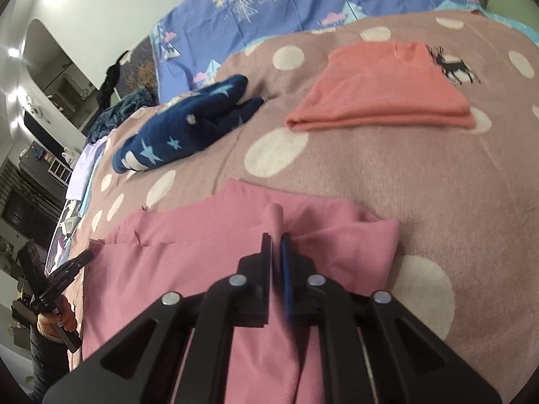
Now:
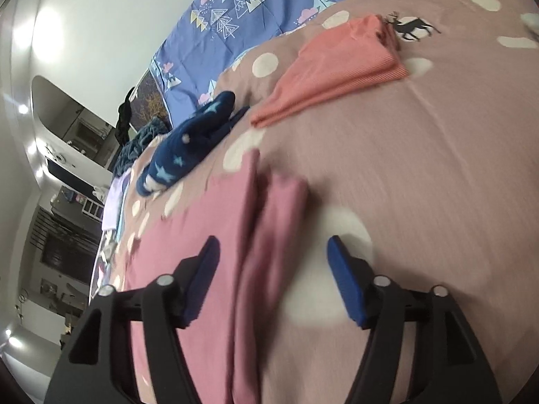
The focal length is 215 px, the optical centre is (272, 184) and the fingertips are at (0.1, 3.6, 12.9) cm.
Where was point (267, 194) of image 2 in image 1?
[328, 218]
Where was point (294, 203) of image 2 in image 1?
[392, 246]
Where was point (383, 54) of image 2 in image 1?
[457, 97]
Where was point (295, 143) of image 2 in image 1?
[360, 165]
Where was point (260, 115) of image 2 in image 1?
[303, 117]
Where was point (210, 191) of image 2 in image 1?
[227, 194]
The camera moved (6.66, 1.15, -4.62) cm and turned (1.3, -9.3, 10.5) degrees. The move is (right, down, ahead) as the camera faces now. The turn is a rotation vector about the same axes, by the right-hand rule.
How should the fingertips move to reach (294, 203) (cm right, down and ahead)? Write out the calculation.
Same point in image 1: (392, 246)
Lens distortion: too large to triangulate
Estimated depth ≈ 13.8 cm
Right of the camera = (x − centre x) × depth ÷ focal length = (294 − 272) × 13.8 ÷ 215 = 1.4 cm
Down from the camera = (y − centre y) × depth ÷ focal length = (203 − 184) × 13.8 ÷ 215 = 1.2 cm
Offset = (right, down, depth) − fingertips = (1.4, 1.2, 13.8) − (0.1, 3.6, 12.9) = (1.3, -2.4, 0.9) cm
Would closing now pinch that exact spot? no
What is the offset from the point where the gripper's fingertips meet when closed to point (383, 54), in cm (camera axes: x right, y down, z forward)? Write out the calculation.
Same point in image 1: (457, 97)
Lens distortion: too large to triangulate
Estimated depth ≈ 14.7 cm
Right of the camera ≈ 9.9 cm
Down from the camera ≈ -11.6 cm
Offset = (right, down, depth) − fingertips = (9.9, -11.6, 14.7) − (0.1, 3.6, 12.9) = (9.8, -15.2, 1.8) cm
Would closing now pinch that exact spot? no
